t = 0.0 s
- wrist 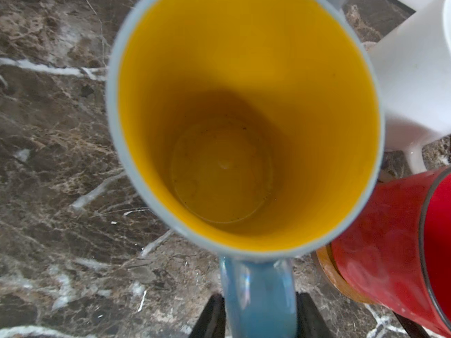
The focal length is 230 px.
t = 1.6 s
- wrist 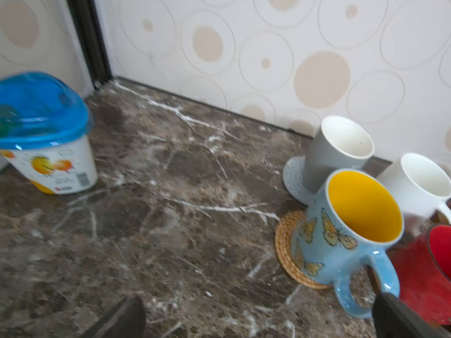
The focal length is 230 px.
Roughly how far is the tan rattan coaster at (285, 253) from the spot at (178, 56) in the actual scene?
397 mm.

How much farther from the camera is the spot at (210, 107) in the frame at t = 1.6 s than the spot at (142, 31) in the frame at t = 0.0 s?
420 mm.

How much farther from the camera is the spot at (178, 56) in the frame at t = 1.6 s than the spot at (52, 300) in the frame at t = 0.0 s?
319 mm.

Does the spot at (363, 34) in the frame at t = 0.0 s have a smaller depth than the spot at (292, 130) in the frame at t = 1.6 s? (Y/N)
Y.

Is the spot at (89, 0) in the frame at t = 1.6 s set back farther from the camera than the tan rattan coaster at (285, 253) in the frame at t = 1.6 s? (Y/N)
Y.

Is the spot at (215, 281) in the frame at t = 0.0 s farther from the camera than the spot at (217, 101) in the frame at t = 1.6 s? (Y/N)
N.

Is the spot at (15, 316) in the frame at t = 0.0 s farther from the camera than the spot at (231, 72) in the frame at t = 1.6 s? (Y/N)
N.

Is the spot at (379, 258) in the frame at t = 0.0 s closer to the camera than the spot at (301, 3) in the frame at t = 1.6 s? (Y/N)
Y.

